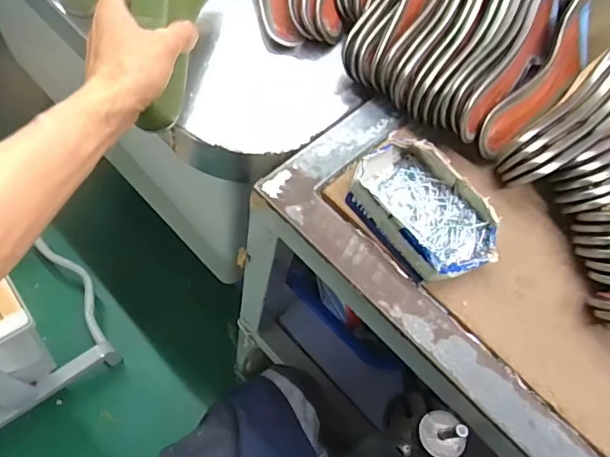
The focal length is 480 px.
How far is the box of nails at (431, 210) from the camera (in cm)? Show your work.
Edges: (368, 153), (479, 267)
True span ~ 13.8 cm
Apparent span = sqrt((479 - 368)**2 + (267 - 153)**2) = 159 px
Depth = focal length * true span / apparent span = 480 * 13.8 / 159 = 41.7 cm
